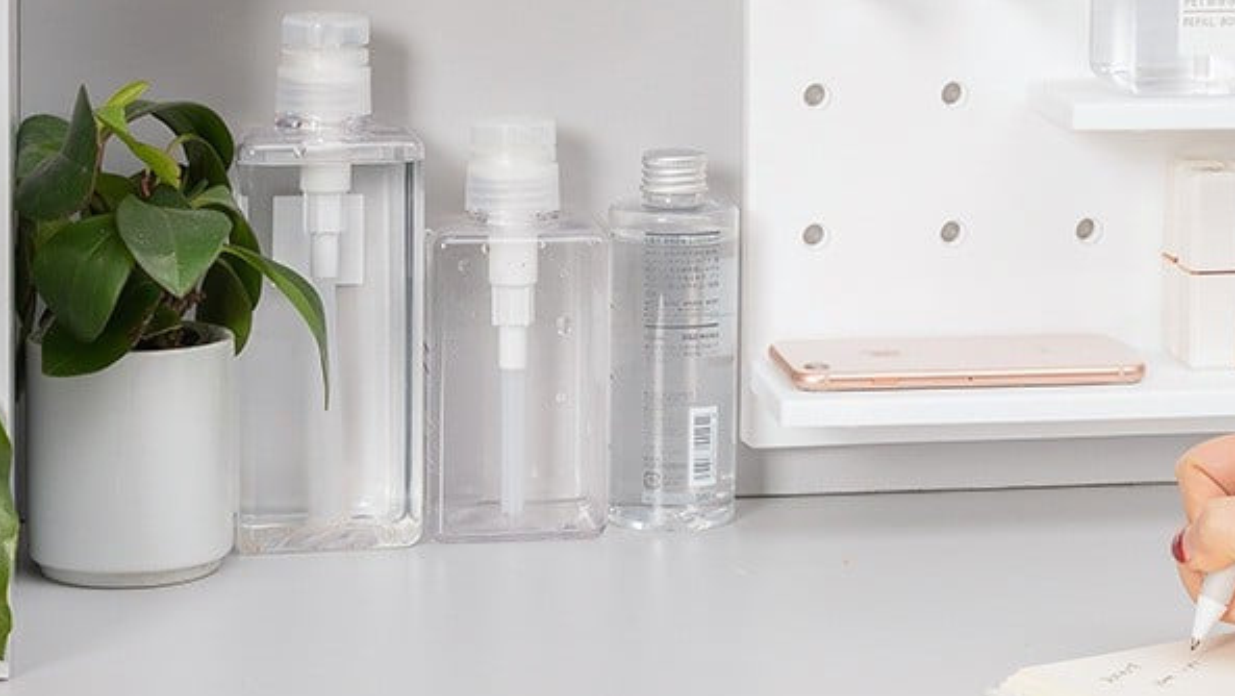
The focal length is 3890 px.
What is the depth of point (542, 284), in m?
1.471
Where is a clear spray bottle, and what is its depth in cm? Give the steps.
Position in the image: (515, 349)
Endpoints: (515, 119), (515, 536)
Size in the image = 536 − 119 = 417 px
True size ≈ 15.7 cm
Depth = focal length × true size ÷ size in the image = 3890 × 15.7 ÷ 417 = 146.5 cm
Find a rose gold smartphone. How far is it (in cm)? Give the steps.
Position in the image: (959, 363)
Endpoints: (779, 363), (1142, 363)
Size in the image = 1142 − 779 = 363 px
True size ≈ 13.8 cm
Depth = focal length × true size ÷ size in the image = 3890 × 13.8 ÷ 363 = 147.9 cm
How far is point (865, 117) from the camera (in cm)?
152.3
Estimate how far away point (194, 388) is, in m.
1.380
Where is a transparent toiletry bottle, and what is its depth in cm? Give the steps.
Position in the image: (363, 294)
Endpoints: (334, 15), (334, 544)
Size in the image = 544 − 15 = 529 px
True size ≈ 19.6 cm
Depth = focal length × true size ÷ size in the image = 3890 × 19.6 ÷ 529 = 144.1 cm
